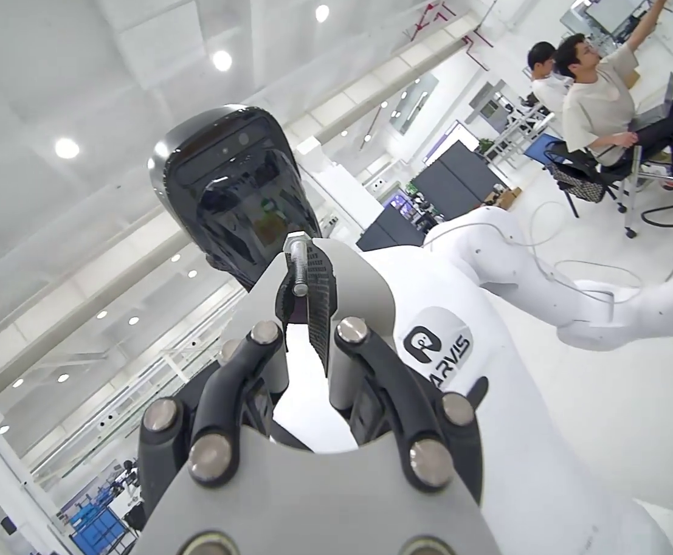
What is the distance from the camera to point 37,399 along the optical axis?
4410mm

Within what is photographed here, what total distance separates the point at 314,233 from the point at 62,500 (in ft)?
21.700

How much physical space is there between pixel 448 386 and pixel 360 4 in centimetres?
500.8

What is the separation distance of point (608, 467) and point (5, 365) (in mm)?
5616

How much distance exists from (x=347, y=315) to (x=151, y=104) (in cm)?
386.3

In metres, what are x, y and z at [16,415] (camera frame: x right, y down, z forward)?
(-5.061, 2.212, 4.184)

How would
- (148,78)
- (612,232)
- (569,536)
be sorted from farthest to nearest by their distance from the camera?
(148,78) → (612,232) → (569,536)

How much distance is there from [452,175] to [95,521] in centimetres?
682.4

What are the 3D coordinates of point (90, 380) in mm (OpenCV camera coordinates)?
(-4251, 1777, 4809)

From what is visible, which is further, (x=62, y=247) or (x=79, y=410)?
(x=79, y=410)

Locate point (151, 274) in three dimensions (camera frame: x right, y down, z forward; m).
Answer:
(-2.815, -0.043, 4.245)

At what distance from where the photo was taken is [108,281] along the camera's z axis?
360.1 centimetres

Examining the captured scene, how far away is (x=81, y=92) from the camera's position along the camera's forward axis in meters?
2.313

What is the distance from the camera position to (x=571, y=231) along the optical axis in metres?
2.538

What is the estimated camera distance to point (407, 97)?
18.191ft

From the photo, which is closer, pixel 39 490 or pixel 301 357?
pixel 301 357

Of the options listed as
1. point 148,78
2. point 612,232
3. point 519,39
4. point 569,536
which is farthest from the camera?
point 519,39

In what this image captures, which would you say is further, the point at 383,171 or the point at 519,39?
the point at 383,171

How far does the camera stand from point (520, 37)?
414.6cm

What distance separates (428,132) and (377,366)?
646.4 cm

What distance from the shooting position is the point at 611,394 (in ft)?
4.231

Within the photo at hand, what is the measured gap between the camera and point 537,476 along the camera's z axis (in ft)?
0.992

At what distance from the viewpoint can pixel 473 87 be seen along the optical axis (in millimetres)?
4947
